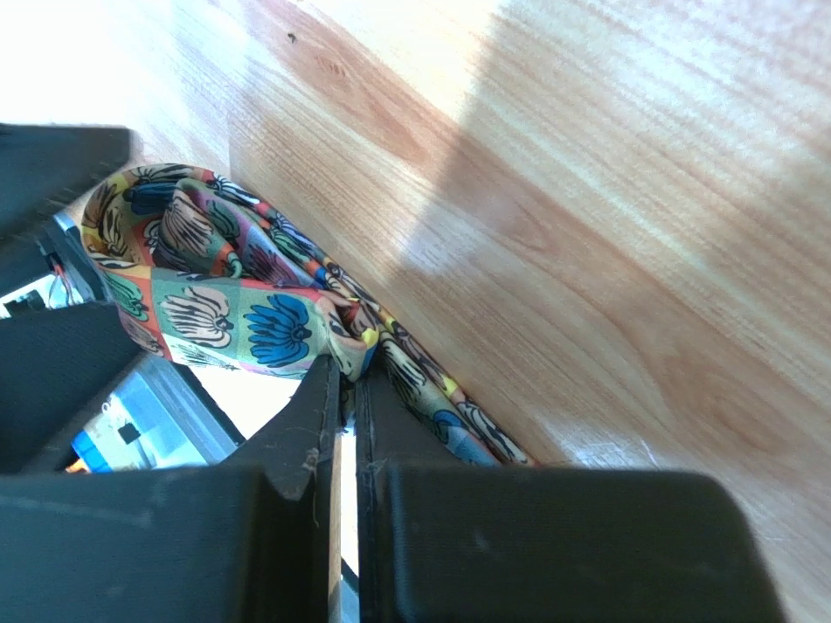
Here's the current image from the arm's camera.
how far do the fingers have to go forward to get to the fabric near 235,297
6 mm.
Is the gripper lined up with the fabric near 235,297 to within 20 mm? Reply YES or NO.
NO.
